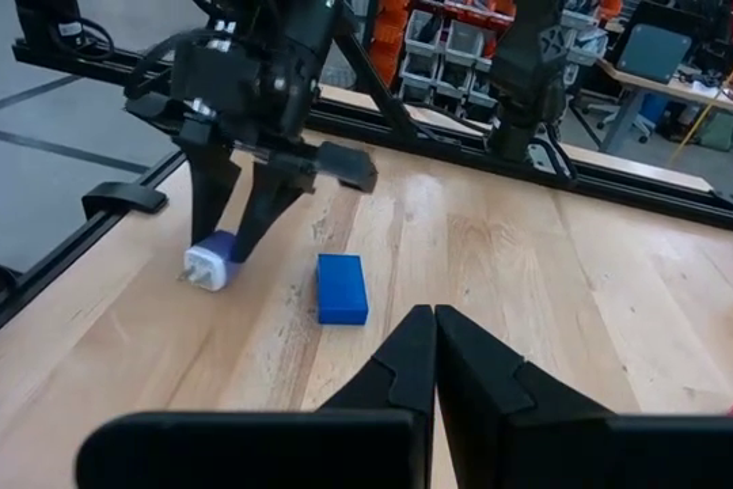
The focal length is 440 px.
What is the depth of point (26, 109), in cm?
203.5
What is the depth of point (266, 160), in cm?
29.1
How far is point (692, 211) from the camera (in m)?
0.590
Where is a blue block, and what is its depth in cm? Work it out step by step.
Pixel: (342, 306)
Edges: (318, 289), (364, 289)
Size in the image = 364 - 318 = 46 px
Real size ≈ 3.4 cm
Depth = focal length · real size / size in the image = 440 · 3.4 / 46 = 32.5 cm
